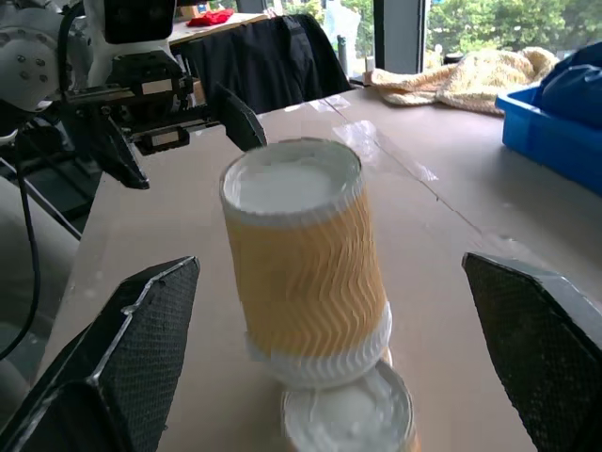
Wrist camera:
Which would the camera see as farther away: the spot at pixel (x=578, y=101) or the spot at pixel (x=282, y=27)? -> The spot at pixel (x=282, y=27).
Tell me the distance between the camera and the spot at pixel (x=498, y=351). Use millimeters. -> 85 mm.
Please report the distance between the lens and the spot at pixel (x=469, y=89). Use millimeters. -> 547 mm.
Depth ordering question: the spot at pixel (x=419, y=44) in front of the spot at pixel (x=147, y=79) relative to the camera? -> No.
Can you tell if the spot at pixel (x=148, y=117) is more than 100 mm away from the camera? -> Yes.
